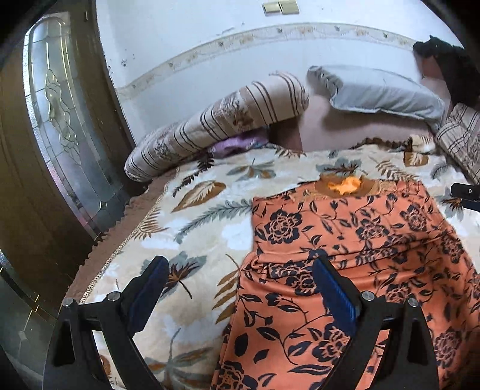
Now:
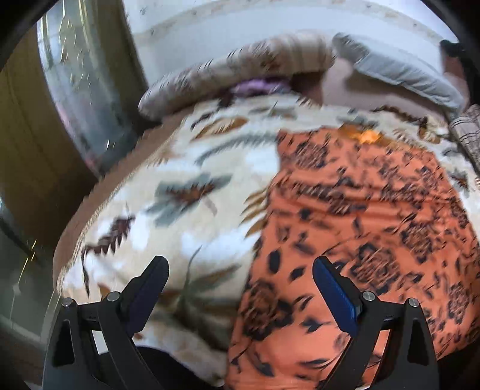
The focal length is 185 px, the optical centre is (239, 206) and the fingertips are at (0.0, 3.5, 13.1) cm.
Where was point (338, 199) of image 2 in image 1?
[308, 276]
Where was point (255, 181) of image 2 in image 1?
[228, 261]
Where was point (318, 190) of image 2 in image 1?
[288, 269]
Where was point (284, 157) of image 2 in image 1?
[258, 230]
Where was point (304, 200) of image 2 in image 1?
[272, 283]
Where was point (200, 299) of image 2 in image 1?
[181, 372]
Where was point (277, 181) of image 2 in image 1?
[247, 263]
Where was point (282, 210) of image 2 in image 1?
[250, 295]
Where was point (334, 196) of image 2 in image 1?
[304, 274]
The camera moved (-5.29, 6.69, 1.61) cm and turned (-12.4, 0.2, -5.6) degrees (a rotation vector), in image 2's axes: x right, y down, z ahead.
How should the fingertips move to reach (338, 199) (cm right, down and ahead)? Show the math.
Match in image 1: (308, 276)
Lens distortion: too large to triangulate
Depth by eye ≈ 23.9 cm
Right of the camera ≈ 14.2 cm
Down from the camera ≈ -1.0 cm
From the fingertips = (right, down, depth) - fingertips = (14.2, -1.0, 23.9) - (0.0, 3.5, 13.1) = (14.2, -4.5, 10.8) cm
Between the fingers? no
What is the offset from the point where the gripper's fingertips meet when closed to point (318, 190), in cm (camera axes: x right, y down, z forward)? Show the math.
Match in image 1: (288, 269)
Lens distortion: too large to triangulate
Depth by eye ≈ 25.4 cm
Right of the camera ≈ 11.7 cm
Down from the camera ≈ -2.4 cm
From the fingertips = (right, down, depth) - fingertips = (11.7, -2.4, 25.4) - (0.0, 3.5, 13.1) = (11.7, -5.9, 12.3) cm
Between the fingers? no
